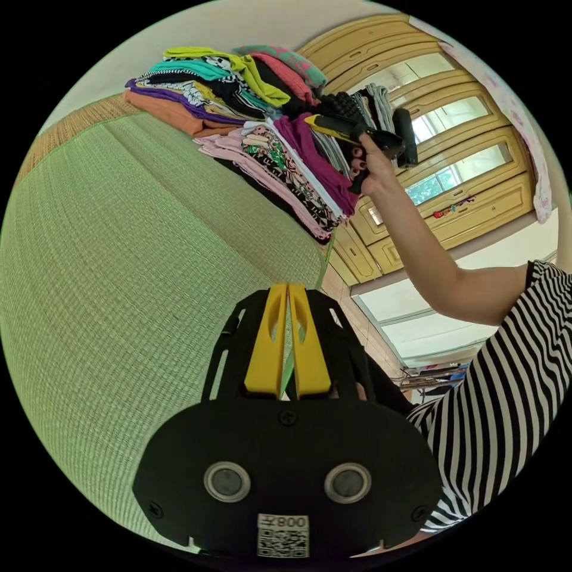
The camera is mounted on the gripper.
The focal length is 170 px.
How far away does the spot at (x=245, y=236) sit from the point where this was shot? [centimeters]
Roughly 35.0 centimeters.
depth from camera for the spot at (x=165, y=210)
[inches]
Roughly 9.5 inches.
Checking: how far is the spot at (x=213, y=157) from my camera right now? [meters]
Roughly 0.344 meters.
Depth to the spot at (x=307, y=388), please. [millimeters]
Roughly 62 millimeters.
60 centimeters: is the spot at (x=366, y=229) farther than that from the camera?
Yep.
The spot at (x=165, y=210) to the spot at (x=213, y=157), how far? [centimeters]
Roughly 23.7 centimeters.
